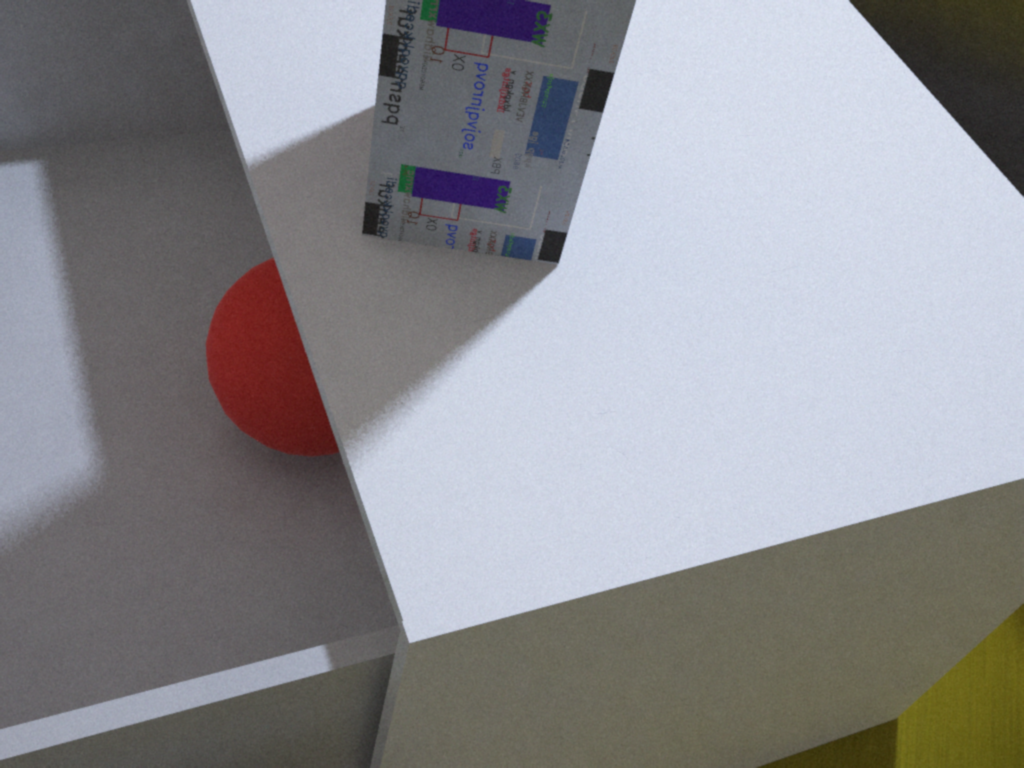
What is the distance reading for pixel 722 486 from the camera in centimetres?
33.9

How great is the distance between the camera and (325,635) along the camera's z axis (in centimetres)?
41.8

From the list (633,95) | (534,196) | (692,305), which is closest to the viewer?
(534,196)

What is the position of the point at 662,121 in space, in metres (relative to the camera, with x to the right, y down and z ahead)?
(0.060, -0.105, 0.448)

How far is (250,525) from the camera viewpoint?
1.449ft

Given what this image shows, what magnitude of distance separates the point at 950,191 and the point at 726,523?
0.205 metres

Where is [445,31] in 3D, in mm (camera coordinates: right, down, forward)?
(-19, -99, 316)

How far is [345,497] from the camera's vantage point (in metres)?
0.457

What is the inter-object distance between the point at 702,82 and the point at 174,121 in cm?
26.9

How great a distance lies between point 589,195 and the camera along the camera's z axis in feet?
1.352

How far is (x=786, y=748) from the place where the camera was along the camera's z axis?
0.551 meters

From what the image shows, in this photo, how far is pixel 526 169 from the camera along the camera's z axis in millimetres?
353

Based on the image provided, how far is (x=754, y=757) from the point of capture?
0.541m

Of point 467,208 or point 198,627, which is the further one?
point 198,627

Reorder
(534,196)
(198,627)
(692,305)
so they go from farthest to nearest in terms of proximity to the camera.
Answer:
(198,627) > (692,305) > (534,196)

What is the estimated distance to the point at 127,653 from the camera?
401 millimetres

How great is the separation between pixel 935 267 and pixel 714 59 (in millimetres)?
134

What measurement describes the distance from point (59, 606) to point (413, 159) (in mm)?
209

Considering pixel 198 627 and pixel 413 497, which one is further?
pixel 198 627

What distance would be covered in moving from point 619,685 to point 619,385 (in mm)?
103

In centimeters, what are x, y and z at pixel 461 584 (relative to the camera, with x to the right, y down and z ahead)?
(-1.4, 5.4, 30.2)

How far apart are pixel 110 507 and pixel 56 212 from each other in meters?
0.168
